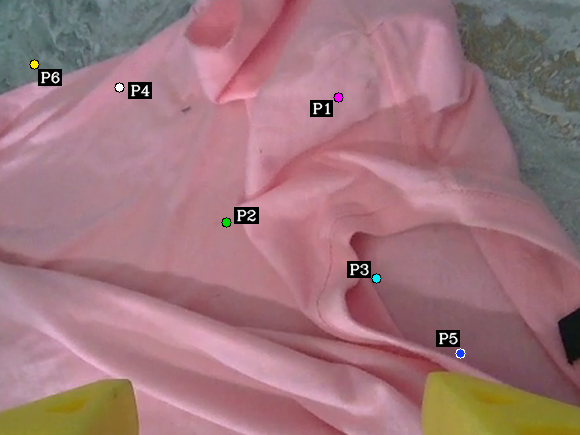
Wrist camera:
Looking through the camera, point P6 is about 40.3 cm away.
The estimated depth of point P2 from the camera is 28.6 cm.
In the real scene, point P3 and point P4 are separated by 22.6 cm, point to point.
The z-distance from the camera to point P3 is 24.1 cm.
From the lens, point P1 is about 23.8 cm away.
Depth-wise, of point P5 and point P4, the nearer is point P5.
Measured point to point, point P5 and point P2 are 13.9 cm apart.
